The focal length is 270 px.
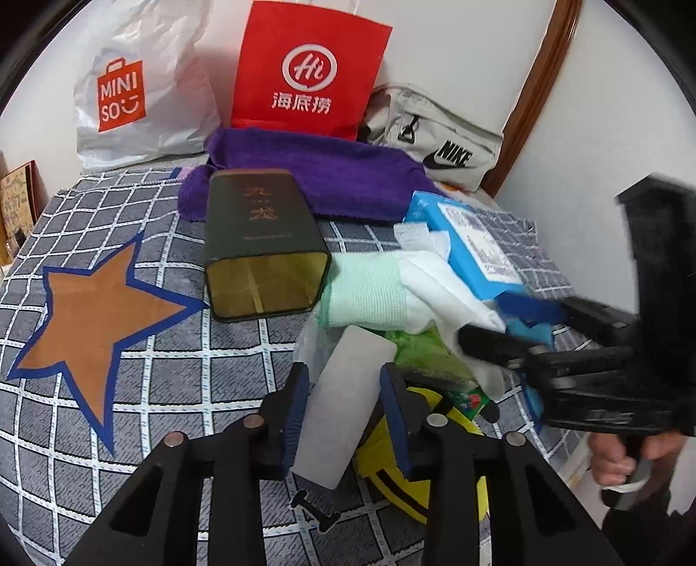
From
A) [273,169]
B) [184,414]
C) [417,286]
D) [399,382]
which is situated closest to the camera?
[399,382]

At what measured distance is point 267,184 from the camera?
0.638ft

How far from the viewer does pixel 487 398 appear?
178 mm

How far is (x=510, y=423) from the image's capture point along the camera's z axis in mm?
187

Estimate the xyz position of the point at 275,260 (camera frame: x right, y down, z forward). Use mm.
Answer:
(-41, -24, 153)

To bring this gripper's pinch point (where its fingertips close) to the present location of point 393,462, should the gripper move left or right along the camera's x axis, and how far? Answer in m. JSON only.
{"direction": "right", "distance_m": 0.026}

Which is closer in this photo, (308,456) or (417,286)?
(308,456)

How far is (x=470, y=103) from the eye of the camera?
1.618 feet

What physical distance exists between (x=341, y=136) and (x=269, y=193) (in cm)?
31.1

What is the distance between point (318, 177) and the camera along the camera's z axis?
1.139 feet

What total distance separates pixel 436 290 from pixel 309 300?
92mm

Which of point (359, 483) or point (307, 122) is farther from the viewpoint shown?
point (307, 122)

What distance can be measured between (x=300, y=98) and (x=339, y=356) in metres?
0.414

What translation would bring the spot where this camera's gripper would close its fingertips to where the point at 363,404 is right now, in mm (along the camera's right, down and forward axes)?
(10, 14, -10)

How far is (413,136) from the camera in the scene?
1.389ft

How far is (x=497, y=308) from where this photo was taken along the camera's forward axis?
0.619 ft

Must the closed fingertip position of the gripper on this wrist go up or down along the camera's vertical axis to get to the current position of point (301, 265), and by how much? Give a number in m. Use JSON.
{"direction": "up", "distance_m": 0.058}

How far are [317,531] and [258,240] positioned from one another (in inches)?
6.85

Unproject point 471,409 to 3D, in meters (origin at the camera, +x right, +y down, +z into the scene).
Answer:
(0.097, 0.082, 0.174)

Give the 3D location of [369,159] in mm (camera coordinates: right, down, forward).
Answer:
(45, -255, 428)

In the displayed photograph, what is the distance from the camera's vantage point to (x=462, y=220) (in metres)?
0.266

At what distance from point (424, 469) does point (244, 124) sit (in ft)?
1.590

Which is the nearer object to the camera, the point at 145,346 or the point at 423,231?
the point at 145,346

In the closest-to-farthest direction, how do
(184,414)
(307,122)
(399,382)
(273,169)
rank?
(399,382), (184,414), (273,169), (307,122)

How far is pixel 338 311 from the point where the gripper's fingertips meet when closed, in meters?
0.053

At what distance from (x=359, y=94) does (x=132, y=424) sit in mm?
509

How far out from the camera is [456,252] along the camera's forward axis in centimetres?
22.5
